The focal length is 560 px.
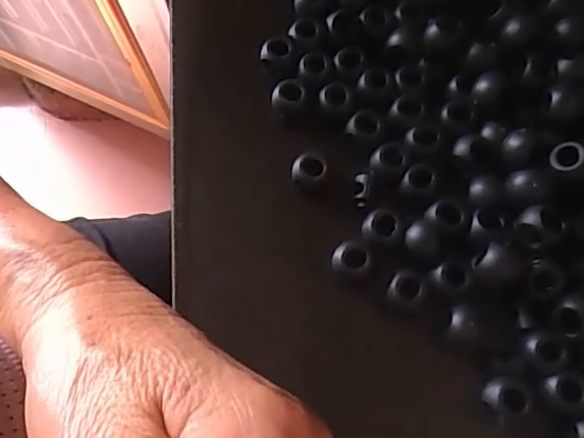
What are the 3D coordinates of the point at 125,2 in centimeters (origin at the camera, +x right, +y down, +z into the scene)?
(-17.2, -22.4, 58.1)

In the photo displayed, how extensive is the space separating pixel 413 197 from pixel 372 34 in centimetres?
7.1

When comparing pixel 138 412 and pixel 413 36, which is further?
pixel 413 36

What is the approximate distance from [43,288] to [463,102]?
160 mm

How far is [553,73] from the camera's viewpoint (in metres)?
0.206

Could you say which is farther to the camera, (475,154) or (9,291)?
(475,154)

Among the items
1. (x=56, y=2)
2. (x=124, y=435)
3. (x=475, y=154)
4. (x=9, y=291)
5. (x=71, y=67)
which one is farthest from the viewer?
(x=71, y=67)

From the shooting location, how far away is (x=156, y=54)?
2.187 ft

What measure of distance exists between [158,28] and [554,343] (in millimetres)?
542

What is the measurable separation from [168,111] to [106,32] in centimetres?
18.1

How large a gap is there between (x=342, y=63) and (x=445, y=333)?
0.359ft

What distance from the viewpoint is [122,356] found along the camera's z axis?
13.6 centimetres

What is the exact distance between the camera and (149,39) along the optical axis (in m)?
0.633

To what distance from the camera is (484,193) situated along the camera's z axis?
20.5 centimetres

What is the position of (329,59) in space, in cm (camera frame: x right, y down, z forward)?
(1.5, -6.3, 22.3)

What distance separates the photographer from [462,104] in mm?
215

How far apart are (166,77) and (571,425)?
2.118 feet

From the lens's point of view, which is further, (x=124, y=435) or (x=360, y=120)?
(x=360, y=120)

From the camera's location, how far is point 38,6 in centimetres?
71.8

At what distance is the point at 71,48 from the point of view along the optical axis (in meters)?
0.785

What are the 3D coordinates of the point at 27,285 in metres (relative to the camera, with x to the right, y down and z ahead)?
(-0.077, 0.019, 0.163)

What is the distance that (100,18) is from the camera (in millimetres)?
641

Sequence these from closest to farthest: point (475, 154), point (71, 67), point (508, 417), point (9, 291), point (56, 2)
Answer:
point (9, 291) < point (508, 417) < point (475, 154) < point (56, 2) < point (71, 67)
